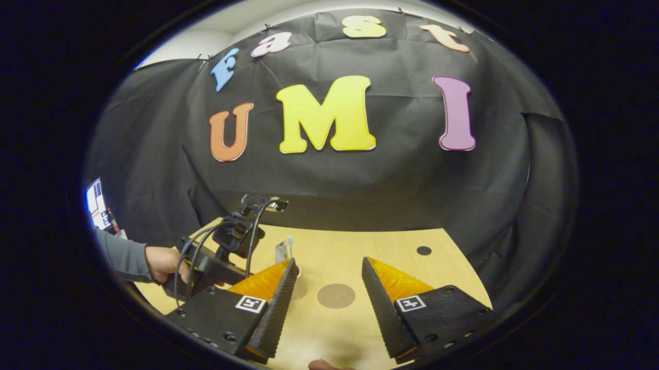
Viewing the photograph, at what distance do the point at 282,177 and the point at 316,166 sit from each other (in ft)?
0.51

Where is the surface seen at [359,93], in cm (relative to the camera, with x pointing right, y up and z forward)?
(9.7, 37.3, 45.9)

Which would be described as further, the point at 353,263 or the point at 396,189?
the point at 396,189

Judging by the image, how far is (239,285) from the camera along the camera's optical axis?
0.09 metres

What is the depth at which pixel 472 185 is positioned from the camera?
434 mm

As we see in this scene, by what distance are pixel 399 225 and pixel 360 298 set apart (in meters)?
0.37

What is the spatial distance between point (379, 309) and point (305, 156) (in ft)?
1.89

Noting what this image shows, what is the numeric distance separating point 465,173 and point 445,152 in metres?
0.12

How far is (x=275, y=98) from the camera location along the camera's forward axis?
0.55 metres

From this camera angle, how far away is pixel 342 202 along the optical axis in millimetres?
605

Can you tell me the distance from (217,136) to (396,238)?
1.01m

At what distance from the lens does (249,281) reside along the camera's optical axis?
9.4cm

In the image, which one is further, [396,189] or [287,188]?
[287,188]

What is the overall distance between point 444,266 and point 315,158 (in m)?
0.60

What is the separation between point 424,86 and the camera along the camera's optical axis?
37.5cm

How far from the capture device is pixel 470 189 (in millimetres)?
444

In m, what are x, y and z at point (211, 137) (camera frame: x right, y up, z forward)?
(-0.651, 0.331, 0.681)

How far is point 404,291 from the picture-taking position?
0.260ft

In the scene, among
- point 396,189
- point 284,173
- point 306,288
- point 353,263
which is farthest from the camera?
point 284,173

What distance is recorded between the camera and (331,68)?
0.45 m

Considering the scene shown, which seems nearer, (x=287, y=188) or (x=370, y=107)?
(x=370, y=107)

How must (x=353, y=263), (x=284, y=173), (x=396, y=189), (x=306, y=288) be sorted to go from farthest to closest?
(x=284, y=173), (x=396, y=189), (x=353, y=263), (x=306, y=288)

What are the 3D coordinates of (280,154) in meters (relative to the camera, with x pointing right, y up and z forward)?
(-0.198, 0.160, 0.615)
